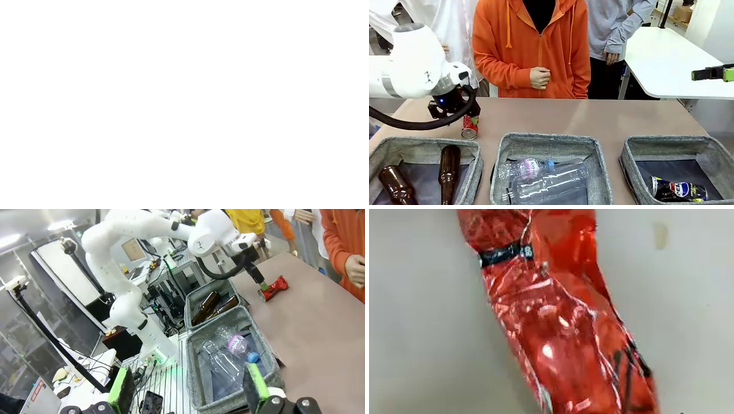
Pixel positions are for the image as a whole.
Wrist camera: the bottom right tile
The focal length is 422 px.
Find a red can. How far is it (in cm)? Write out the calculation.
Location: (554, 345)
Edge pixels: (507, 341), (613, 306)
Apparent size = √((613 - 507)² + (341 - 306)²) = 112 px
Physical size ≈ 4.2 cm
Distance from the camera = focal length × physical size / apparent size = 422 × 4.2 / 112 = 15.8 cm
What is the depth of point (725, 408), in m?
0.210
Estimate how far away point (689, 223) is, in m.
0.189
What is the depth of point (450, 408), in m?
0.197
